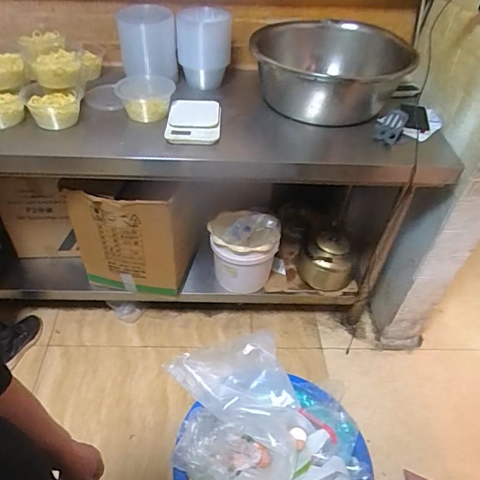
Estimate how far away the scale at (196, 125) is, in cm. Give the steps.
Edge pixels: (166, 122), (221, 122)
Physical span ≈ 15.1 cm
Span in the image = 221 - 166 = 55 px
Focal length ≈ 410 px
Distance from the camera = focal length * physical span / span in the image = 410 * 15.1 / 55 = 112.6 cm
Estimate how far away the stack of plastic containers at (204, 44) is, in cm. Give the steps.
Edge pixels: (203, 6), (203, 92)
Physical span ≈ 26.7 cm
Span in the image = 92 - 6 = 86 px
Distance from the camera = focal length * physical span / span in the image = 410 * 26.7 / 86 = 127.3 cm
